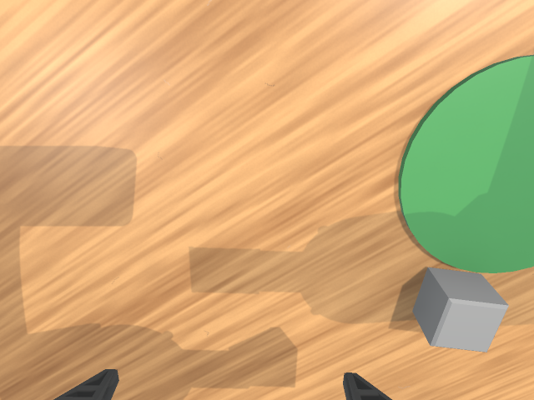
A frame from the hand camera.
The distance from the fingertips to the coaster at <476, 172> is 0.13 m.
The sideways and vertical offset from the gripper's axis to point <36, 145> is 0.09 m to the left and 0.07 m up.
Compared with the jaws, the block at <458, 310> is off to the right.
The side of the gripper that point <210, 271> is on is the left.
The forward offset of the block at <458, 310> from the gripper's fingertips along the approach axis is 0.03 m.
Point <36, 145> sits 0.17 m from the camera.
